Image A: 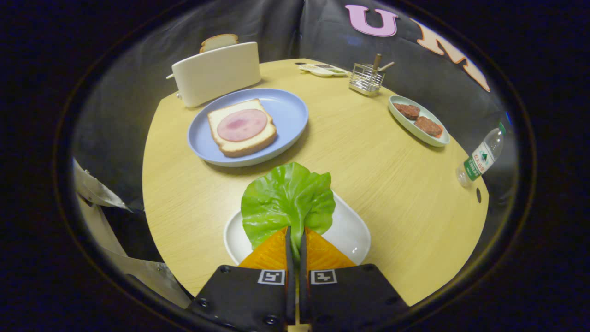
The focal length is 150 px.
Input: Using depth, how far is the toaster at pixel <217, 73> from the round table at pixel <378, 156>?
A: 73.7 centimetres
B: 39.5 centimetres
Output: B
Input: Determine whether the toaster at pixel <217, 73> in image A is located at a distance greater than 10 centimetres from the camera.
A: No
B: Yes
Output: B
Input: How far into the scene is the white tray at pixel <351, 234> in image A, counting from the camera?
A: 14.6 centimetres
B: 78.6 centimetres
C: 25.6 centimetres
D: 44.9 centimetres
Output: A
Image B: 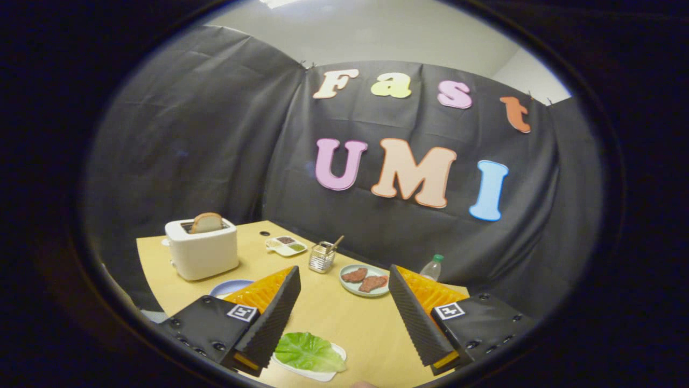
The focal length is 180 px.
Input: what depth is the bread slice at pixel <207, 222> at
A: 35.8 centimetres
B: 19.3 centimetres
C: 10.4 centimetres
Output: A
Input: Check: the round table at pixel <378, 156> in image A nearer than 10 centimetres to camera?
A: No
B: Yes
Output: A
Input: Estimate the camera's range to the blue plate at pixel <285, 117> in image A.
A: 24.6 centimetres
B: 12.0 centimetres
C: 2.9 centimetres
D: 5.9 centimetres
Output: A
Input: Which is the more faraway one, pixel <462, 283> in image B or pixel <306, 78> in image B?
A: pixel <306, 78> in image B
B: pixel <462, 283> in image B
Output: A
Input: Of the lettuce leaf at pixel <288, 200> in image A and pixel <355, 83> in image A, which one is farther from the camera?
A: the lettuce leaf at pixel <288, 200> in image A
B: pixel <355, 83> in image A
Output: B
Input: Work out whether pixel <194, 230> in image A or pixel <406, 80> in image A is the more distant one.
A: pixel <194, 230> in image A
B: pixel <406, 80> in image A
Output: B
